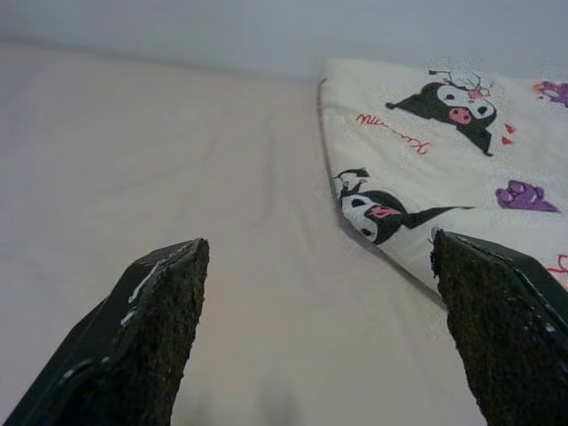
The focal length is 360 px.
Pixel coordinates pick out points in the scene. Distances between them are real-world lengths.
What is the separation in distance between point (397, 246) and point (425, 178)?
0.16 m

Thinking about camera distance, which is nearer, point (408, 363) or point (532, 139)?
point (408, 363)

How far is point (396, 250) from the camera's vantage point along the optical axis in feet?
1.49

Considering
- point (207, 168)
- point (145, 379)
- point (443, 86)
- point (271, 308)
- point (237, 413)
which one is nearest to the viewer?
point (145, 379)

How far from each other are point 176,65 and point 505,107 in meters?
0.75

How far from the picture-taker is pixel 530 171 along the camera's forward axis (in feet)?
1.95

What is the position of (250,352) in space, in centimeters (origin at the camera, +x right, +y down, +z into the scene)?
(-3.8, 15.0, 38.6)

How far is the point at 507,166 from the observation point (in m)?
0.60

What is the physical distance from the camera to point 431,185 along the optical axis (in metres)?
0.54

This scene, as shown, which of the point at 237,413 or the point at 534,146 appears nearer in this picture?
the point at 237,413

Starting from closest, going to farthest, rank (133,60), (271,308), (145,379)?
(145,379), (271,308), (133,60)

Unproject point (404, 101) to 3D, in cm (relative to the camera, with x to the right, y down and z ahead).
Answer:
(23.5, -22.2, 71.9)

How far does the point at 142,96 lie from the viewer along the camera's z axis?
2.596ft

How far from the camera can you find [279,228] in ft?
1.70

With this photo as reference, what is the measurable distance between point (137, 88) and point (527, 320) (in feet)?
2.91

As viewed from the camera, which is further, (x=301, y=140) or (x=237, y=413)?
(x=301, y=140)

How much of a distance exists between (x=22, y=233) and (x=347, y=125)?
52.8cm

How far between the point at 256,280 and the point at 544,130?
624 mm

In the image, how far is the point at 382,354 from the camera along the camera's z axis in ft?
1.28

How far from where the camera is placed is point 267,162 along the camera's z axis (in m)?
0.63

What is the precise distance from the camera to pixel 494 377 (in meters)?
0.07

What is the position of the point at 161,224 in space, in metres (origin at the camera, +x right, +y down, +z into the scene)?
(-0.177, 0.016, 0.509)

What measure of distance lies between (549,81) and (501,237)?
24.30 inches
